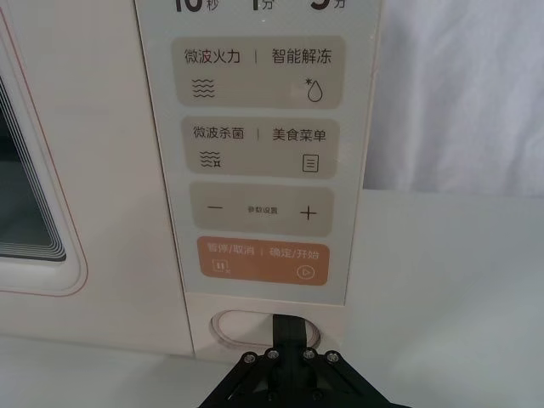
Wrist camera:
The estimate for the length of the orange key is 6 cm.
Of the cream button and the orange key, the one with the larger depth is the cream button.
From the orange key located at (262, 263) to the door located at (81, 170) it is 9 cm.
